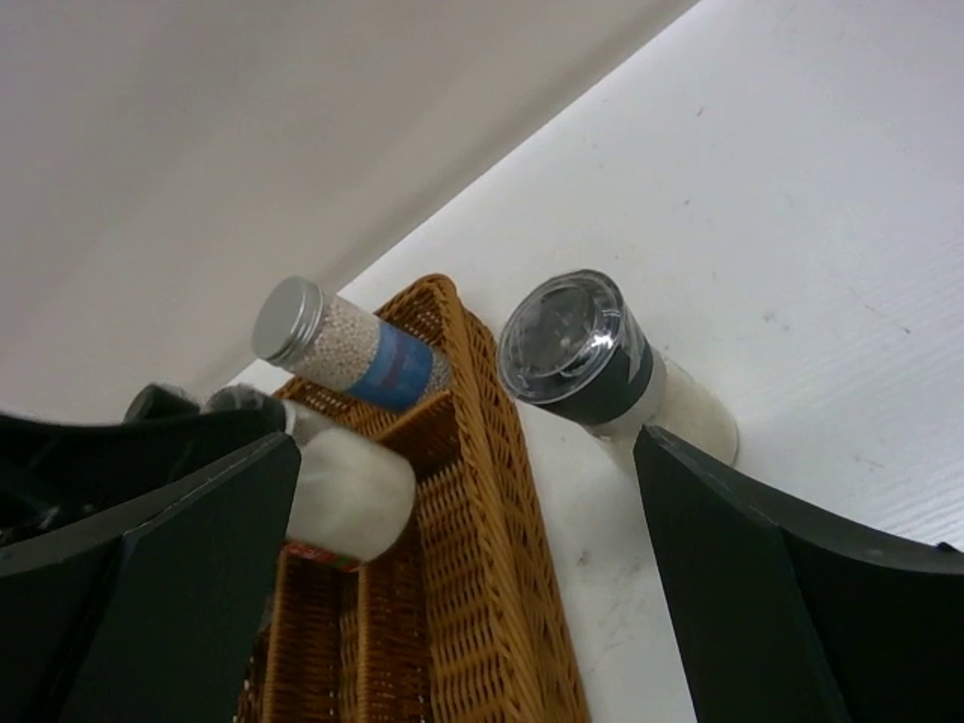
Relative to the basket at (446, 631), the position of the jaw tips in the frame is higher.
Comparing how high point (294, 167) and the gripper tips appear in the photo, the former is higher.
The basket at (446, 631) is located 25.6 cm from the end effector's fingertips.
